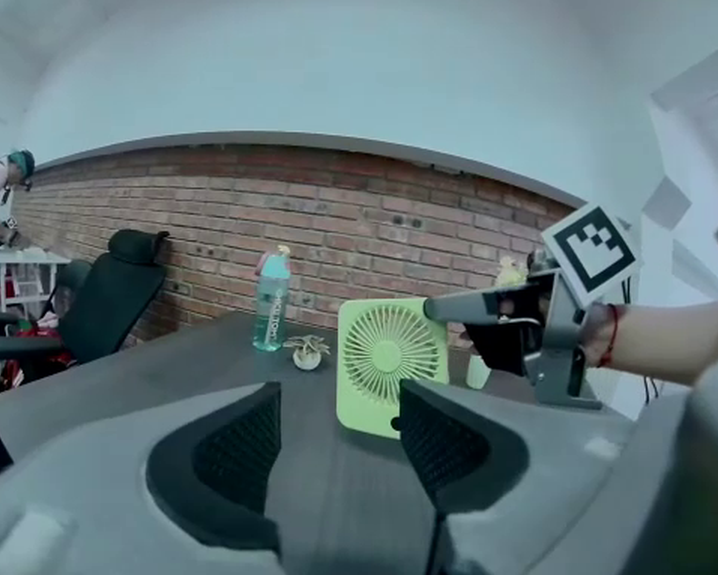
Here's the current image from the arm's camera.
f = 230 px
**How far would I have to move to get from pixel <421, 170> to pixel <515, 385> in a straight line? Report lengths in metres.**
0.802 m

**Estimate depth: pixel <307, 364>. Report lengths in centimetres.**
49.7 cm

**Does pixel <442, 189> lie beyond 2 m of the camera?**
No

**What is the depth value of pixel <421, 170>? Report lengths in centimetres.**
80.1 cm

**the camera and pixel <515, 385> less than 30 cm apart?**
No

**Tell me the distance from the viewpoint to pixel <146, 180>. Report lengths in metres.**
0.807 m

